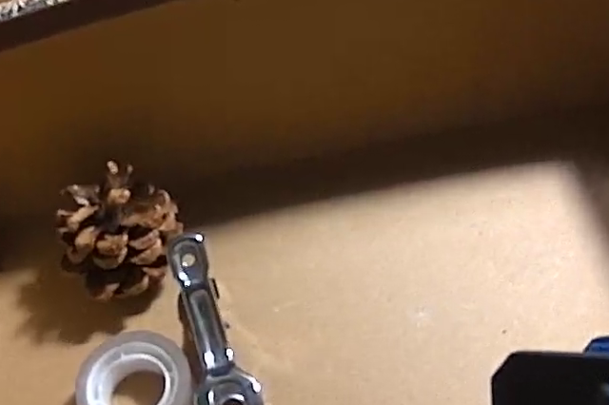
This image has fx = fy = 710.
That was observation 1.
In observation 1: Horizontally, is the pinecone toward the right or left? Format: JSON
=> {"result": "left"}
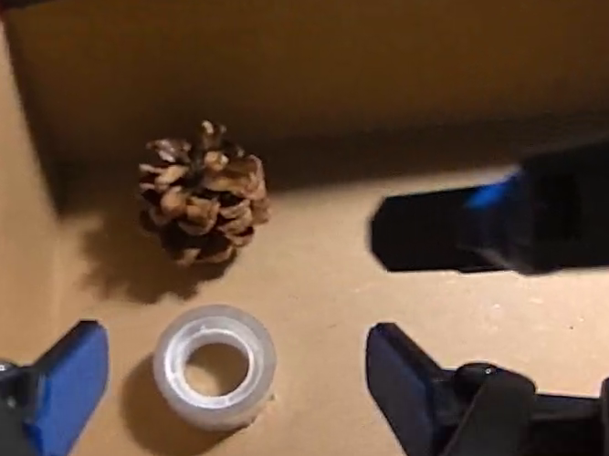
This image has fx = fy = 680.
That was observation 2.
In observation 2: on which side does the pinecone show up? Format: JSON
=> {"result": "left"}
